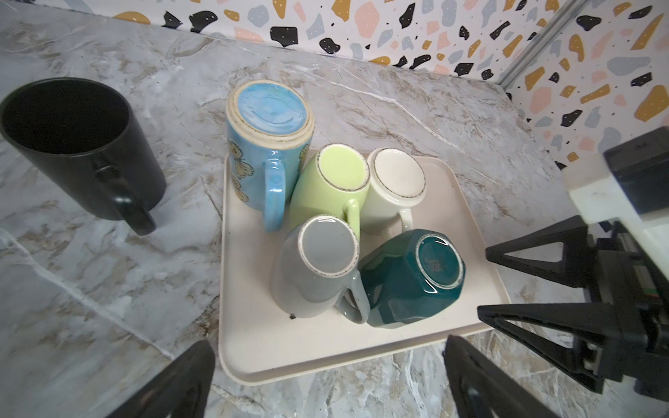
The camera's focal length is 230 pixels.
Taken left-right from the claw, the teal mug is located 3 in right.
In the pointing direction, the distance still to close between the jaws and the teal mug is 4 in.
